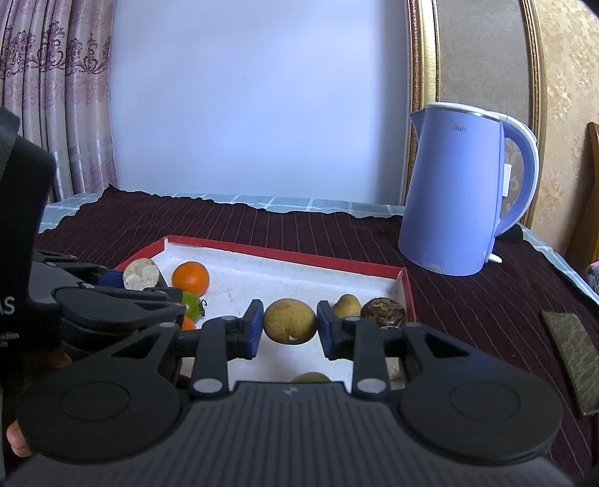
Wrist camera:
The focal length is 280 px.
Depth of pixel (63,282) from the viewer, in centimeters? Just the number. 11.1
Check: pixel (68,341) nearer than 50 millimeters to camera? No.
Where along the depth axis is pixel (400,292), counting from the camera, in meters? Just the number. 0.290
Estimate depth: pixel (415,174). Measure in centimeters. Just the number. 37.7
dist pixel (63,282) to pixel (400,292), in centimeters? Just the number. 30.3
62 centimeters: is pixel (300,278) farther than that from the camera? No.
